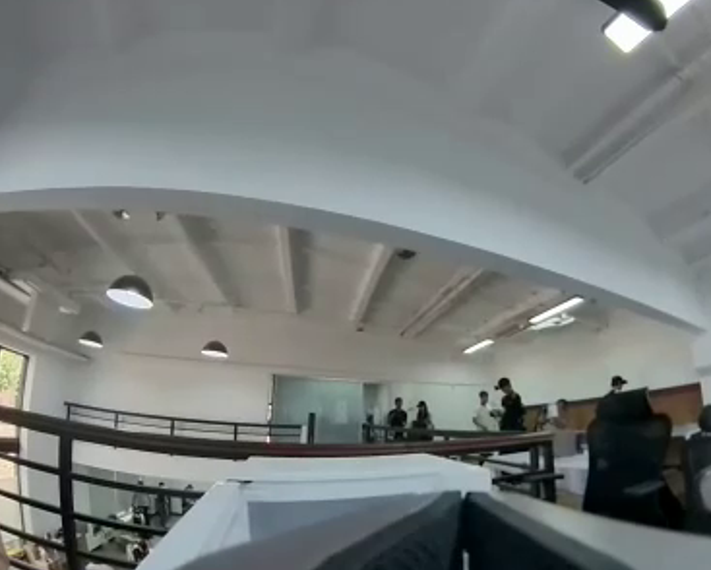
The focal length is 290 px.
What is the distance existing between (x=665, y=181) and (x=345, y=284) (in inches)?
190.14

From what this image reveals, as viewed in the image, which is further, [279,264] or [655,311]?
[279,264]

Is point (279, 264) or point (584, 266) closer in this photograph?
point (584, 266)

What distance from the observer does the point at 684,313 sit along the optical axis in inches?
79.82

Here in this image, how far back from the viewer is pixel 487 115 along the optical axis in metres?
2.36

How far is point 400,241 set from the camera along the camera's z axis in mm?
1785

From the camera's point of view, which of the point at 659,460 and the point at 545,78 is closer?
the point at 659,460

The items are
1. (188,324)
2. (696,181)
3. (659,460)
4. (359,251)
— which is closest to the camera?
(659,460)

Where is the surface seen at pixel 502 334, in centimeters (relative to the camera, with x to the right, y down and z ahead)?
(255.9, 82.5, 464.5)

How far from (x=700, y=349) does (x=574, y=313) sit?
2085mm

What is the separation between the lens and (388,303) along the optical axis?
545.1 centimetres

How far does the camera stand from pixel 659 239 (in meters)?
2.44

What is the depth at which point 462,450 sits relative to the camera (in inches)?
49.29

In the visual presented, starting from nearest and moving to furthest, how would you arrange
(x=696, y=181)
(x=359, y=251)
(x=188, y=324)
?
(x=696, y=181) < (x=359, y=251) < (x=188, y=324)

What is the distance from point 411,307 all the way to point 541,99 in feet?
13.16

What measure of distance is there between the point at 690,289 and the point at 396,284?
4470 mm

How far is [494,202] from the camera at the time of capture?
6.375 ft

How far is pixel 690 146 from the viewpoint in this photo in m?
1.58

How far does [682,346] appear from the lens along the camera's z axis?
7.802ft

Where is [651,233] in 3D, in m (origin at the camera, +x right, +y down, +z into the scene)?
(3.476, -0.852, 2.427)

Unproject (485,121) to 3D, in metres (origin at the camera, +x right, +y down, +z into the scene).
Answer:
(1.044, -1.516, 2.353)

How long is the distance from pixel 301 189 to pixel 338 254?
291.7cm

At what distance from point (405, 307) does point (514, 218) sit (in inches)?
144.85
